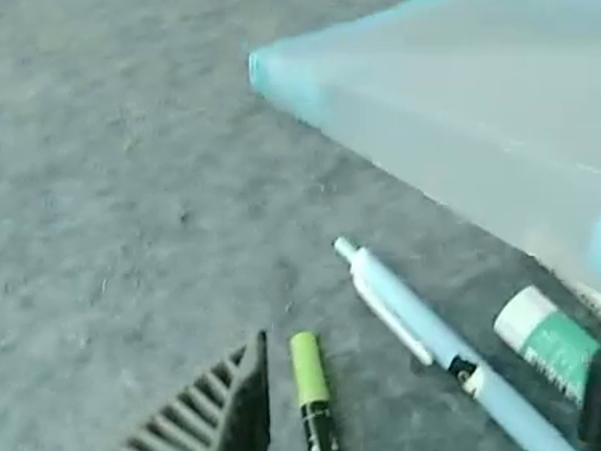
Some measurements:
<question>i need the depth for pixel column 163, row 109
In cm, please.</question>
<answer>30.4</answer>
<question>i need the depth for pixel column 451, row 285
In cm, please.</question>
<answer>23.9</answer>
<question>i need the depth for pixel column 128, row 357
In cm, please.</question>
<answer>25.4</answer>
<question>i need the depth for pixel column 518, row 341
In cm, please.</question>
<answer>22.2</answer>
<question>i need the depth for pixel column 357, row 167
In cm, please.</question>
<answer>26.9</answer>
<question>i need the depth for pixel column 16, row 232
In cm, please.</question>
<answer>29.0</answer>
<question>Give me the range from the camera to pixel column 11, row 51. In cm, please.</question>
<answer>34.0</answer>
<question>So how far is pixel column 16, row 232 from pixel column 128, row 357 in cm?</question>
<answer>7.6</answer>
